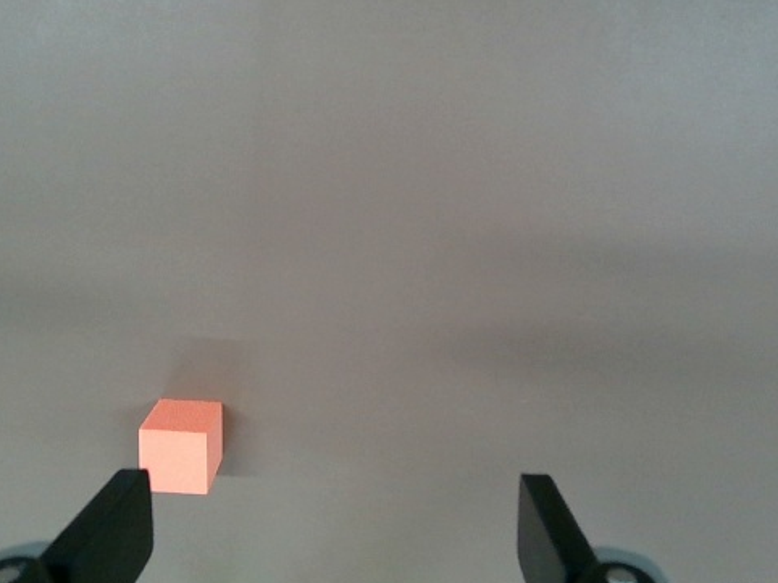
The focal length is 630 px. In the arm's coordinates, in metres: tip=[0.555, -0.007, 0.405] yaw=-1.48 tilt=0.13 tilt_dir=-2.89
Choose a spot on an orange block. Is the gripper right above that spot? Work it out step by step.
Orange block: pixel (181, 432)
Spot straight below the gripper: (355, 215)
Gap right in the image ≈ -0.157 m
Gap up in the image ≈ -0.182 m
Image right, in the arm's axes = (cos(yaw), sin(yaw)) = (cos(-1.48), sin(-1.48)) = (0.091, -0.996)
Image up, in the arm's axes = (-sin(yaw), cos(yaw)) = (0.996, 0.091)
Move = gap right · image right + gap up · image up = -0.157 · (0.091, -0.996) + (-0.182) · (0.996, 0.091) = (-0.196, 0.140) m
Goal = tip + move = (0.555, -0.007) + (-0.196, 0.140) = (0.359, 0.133) m
Distance to move = √((-0.196)² + 0.140²) = 0.241 m
Lined up (within 0.02 m)? 0.241 ≥ 0.02, so no
